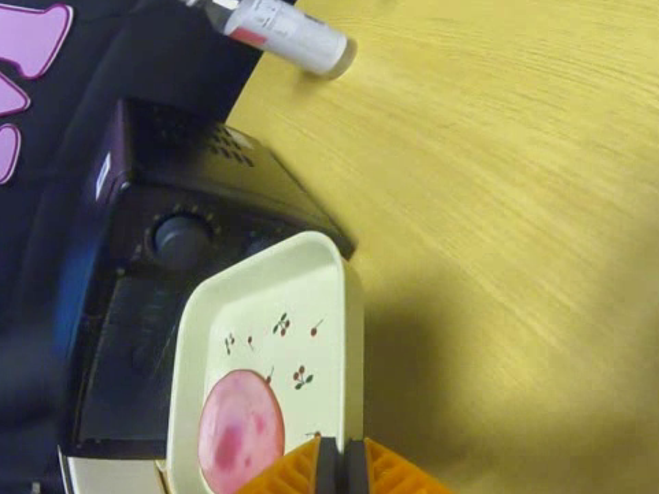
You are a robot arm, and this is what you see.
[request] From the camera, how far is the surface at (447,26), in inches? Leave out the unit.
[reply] 13.2
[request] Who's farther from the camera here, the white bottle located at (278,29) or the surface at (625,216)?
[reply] white bottle located at (278,29)
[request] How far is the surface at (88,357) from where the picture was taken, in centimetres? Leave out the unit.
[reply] 29.2
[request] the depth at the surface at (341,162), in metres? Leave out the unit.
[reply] 0.411
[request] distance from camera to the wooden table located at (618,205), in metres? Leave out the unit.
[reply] 0.210
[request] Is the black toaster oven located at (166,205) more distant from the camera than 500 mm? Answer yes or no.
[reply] No
